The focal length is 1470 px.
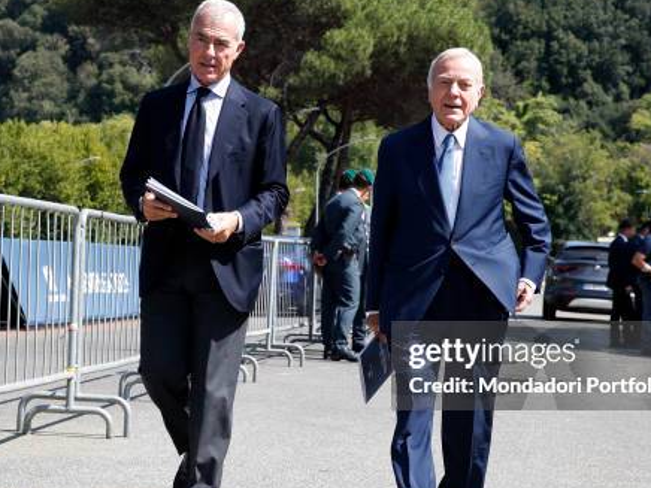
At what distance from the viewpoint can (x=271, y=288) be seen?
622 inches

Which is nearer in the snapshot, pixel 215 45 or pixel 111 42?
pixel 215 45

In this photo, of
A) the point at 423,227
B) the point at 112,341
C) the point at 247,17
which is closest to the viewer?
the point at 423,227

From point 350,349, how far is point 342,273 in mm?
1203

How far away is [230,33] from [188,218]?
785mm

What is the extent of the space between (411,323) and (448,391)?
0.32 meters

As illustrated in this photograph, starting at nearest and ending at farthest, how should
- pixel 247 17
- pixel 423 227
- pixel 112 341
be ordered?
pixel 423 227, pixel 112 341, pixel 247 17

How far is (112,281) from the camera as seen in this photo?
9.52m

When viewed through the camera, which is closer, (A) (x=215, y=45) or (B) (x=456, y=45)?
(A) (x=215, y=45)

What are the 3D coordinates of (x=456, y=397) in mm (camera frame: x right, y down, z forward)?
(491, 578, 5538)

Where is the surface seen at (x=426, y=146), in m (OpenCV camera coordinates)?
(0.38, -0.36, 5.55)

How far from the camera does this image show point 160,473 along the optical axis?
6842 millimetres

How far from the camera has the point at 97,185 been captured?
7586cm

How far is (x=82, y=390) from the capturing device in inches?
447

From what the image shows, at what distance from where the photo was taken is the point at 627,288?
18.8 m

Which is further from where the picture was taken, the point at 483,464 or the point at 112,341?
the point at 112,341

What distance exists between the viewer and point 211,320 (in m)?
5.53

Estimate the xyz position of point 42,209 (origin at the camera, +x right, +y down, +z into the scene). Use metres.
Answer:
(-1.59, -0.19, 8.27)

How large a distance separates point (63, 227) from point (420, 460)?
3874 mm

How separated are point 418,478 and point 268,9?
31626 millimetres

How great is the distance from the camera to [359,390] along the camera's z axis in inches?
471

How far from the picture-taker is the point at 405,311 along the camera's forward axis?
17.8ft

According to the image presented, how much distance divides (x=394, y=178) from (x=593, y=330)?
20800 mm
